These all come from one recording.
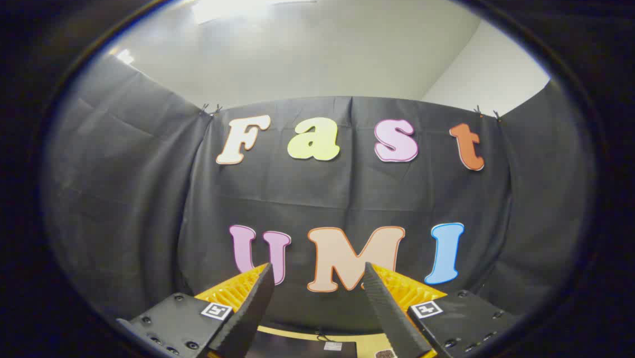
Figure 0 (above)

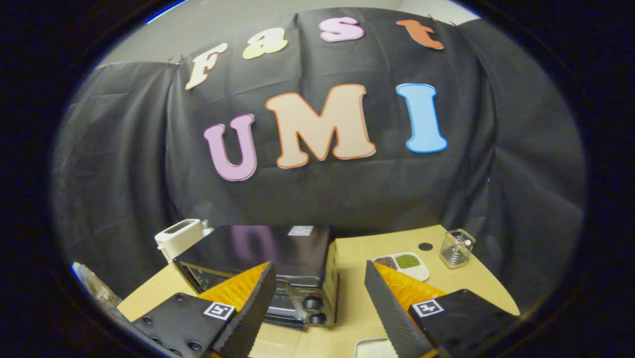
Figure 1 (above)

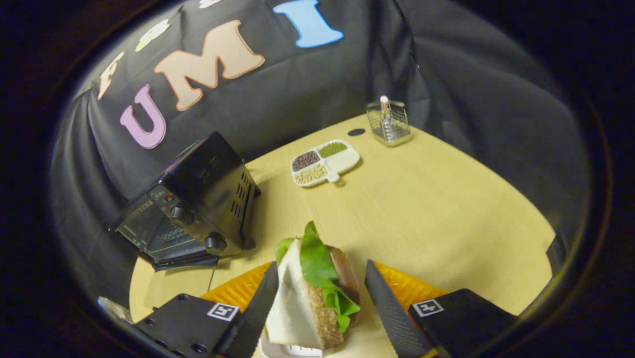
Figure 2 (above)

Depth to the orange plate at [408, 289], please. 8.3 centimeters
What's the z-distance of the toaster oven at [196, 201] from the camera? 21.0 centimeters
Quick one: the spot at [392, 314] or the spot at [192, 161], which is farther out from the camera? The spot at [192, 161]
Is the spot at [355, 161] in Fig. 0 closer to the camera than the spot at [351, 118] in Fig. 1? No
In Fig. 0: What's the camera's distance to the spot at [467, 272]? 48.7 centimeters
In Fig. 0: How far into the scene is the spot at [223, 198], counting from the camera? 78.6 centimeters
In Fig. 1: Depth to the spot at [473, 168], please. 58.2 centimeters
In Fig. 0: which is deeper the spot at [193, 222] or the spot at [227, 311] The spot at [193, 222]
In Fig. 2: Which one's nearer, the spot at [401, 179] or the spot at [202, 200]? The spot at [202, 200]
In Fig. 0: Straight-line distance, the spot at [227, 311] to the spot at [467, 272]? 90.6 centimeters
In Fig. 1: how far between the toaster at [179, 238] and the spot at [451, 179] 104.8 centimeters
